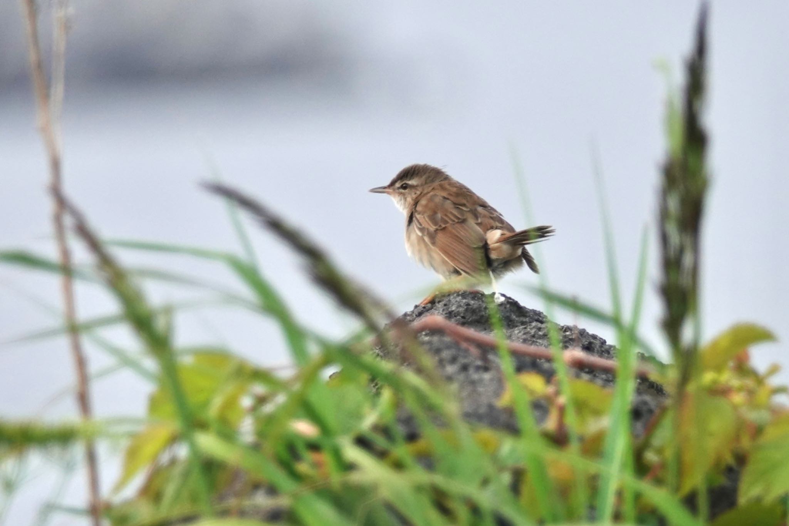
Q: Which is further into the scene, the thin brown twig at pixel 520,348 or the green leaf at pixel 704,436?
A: That would be the thin brown twig.
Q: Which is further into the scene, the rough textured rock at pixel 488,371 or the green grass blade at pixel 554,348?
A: That would be the rough textured rock.
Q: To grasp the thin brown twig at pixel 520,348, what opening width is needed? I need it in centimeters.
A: Approximately 0.8 centimeters.
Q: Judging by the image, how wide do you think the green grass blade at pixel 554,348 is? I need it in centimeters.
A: Best guess: 0.7 centimeters.
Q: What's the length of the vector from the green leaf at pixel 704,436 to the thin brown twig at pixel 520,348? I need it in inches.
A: Straight line: 7.7 inches.
